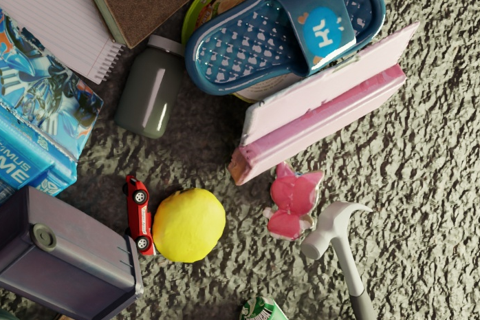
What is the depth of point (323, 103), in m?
0.710
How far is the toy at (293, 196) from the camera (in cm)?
79.5
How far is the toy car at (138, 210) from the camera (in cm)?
72.9
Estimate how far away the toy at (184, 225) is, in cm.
75.1
